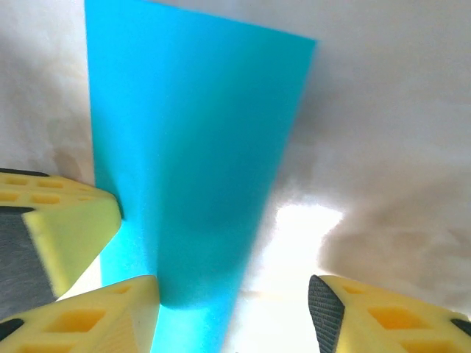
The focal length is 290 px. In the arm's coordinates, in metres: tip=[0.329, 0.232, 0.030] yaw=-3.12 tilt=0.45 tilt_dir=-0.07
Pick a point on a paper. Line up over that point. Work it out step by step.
Paper: pixel (192, 162)
Spot straight below the gripper: (259, 254)
Gap right in the image ≈ -0.025 m
Gap up in the image ≈ 0.034 m
Image right, in the arm's axes = (cos(yaw), sin(yaw)) = (cos(-3.12), sin(-3.12)) = (-1.000, -0.022)
Image up, in the arm's axes = (-sin(yaw), cos(yaw)) = (0.022, -1.000)
Move = gap right × image right + gap up × image up = -0.025 × (-1.000, -0.022) + 0.034 × (0.022, -1.000) = (0.026, -0.033) m
Target = tip + move = (0.329, 0.232) + (0.026, -0.033) = (0.355, 0.199) m
Distance to move = √(0.026² + (-0.033)²) = 0.042 m
Already lined up (within 0.02 m)? 0.042 ≥ 0.02, so no
